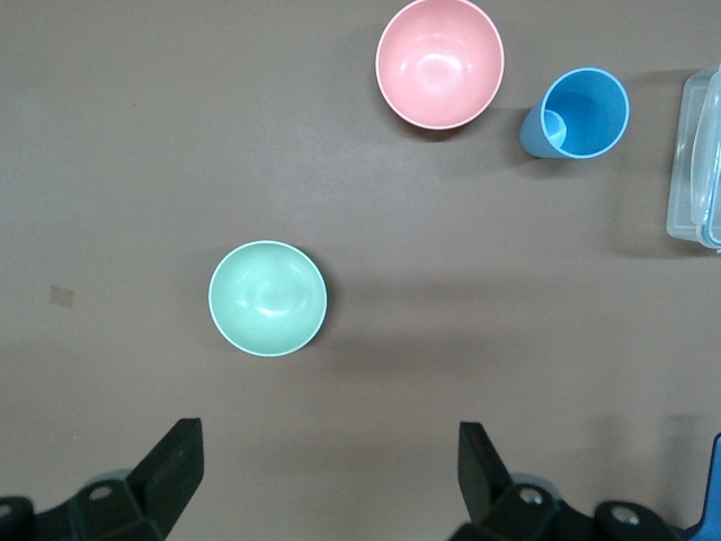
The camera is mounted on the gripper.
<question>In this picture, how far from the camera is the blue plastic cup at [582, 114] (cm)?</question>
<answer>about 46.8 cm</answer>
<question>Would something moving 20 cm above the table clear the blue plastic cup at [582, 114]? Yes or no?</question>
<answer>yes</answer>
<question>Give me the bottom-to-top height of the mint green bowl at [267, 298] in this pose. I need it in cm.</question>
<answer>about 4.1 cm</answer>
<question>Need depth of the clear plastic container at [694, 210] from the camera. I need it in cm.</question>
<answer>about 47.1 cm</answer>
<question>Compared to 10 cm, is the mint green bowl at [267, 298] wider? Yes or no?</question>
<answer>yes</answer>
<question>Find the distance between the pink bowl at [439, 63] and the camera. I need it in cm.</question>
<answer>about 49.1 cm</answer>
